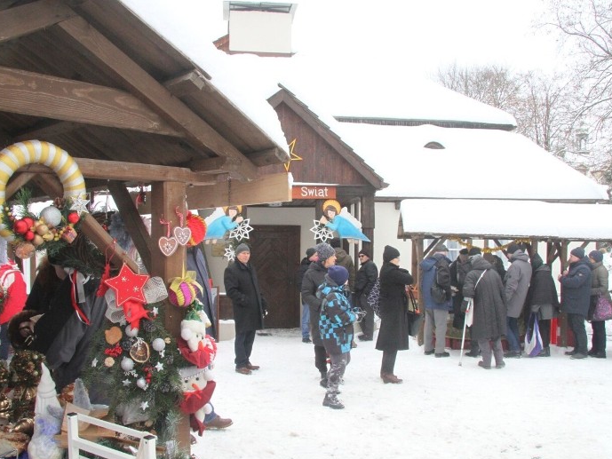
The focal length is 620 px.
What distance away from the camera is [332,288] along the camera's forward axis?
722 cm

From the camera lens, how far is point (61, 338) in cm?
447

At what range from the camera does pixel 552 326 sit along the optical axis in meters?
11.6

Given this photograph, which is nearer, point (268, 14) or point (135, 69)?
point (135, 69)

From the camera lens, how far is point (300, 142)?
1287 centimetres

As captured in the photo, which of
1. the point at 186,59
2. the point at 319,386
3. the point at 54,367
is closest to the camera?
the point at 186,59

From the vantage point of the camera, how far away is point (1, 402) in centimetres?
414

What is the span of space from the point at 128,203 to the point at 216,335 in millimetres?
6066

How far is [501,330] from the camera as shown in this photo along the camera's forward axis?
9.78 meters

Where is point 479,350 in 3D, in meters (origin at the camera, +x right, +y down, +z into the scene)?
(3.03, 2.12, 10.96)

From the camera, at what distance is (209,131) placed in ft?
13.9

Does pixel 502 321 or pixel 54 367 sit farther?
pixel 502 321

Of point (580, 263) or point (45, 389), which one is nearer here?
point (45, 389)

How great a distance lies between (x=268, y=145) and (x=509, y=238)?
8049 millimetres

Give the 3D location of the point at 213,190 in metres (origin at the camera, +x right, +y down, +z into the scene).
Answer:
(-0.70, -0.30, 4.72)

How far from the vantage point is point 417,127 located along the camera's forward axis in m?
20.6

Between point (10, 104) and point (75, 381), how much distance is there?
6.24ft

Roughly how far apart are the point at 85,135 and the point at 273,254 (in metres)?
9.72

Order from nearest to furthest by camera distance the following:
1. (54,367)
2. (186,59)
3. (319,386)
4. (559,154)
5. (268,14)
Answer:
(186,59) → (54,367) → (319,386) → (268,14) → (559,154)

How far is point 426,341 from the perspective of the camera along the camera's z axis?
10781 mm

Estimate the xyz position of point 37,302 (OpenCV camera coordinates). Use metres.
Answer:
(-2.19, 0.59, 5.06)

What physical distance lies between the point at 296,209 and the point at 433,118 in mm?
8873

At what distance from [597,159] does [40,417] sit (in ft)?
72.3
